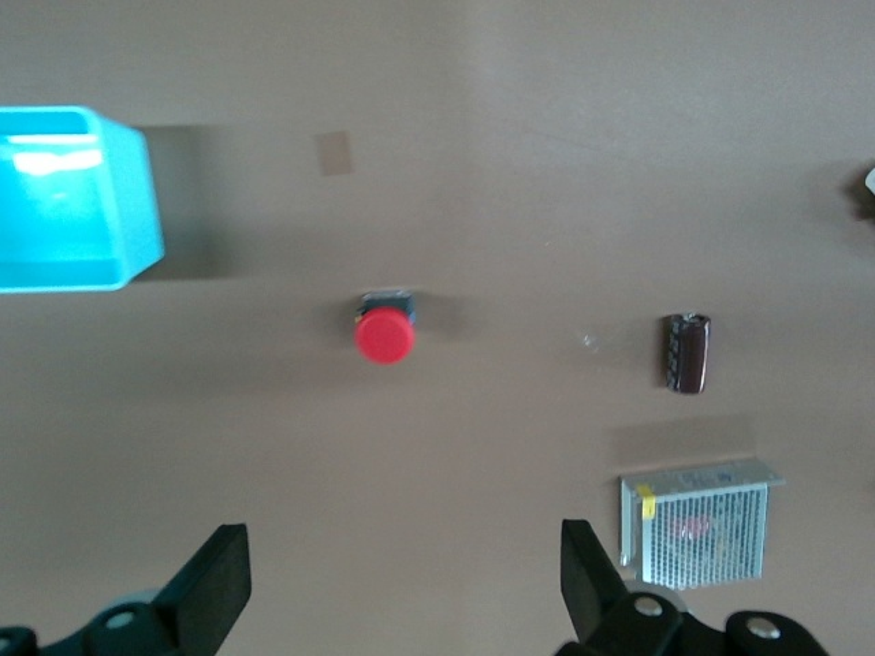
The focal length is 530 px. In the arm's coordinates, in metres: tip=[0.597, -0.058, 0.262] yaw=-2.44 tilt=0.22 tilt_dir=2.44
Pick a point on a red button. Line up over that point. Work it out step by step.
Red button: pixel (384, 331)
Spot straight below the gripper: (414, 337)
Gap right in the image ~ -0.019 m
Gap up in the image ~ 0.006 m
Image right, in the arm's axes = (cos(yaw), sin(yaw)) = (cos(-2.44), sin(-2.44)) = (-0.764, -0.645)
Image up, in the arm's axes = (-sin(yaw), cos(yaw)) = (0.645, -0.764)
Move = gap right * image right + gap up * image up = -0.019 * (-0.764, -0.645) + 0.006 * (0.645, -0.764) = (0.018, 0.008) m
Target = tip + move = (0.597, -0.058) + (0.018, 0.008) = (0.615, -0.050) m
Distance to move = sqrt(0.018**2 + 0.008**2) = 0.01970 m
Lined up before the move (within 0.02 m)? 0.01970 < 0.02, so yes
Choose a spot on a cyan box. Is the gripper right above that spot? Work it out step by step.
Cyan box: pixel (79, 226)
Spot straight below the gripper: (414, 337)
Gap right in the image ~ -0.247 m
Gap up in the image ~ 0.074 m
Image right, in the arm's axes = (cos(yaw), sin(yaw)) = (cos(-2.44), sin(-2.44)) = (-0.764, -0.645)
Image up, in the arm's axes = (-sin(yaw), cos(yaw)) = (0.645, -0.764)
Move = gap right * image right + gap up * image up = -0.247 * (-0.764, -0.645) + 0.074 * (0.645, -0.764) = (0.236, 0.103) m
Target = tip + move = (0.597, -0.058) + (0.236, 0.103) = (0.833, 0.045) m
Distance to move = sqrt(0.236**2 + 0.103**2) = 0.257 m
Lined up (within 0.02 m)? 0.257 >= 0.02, so no
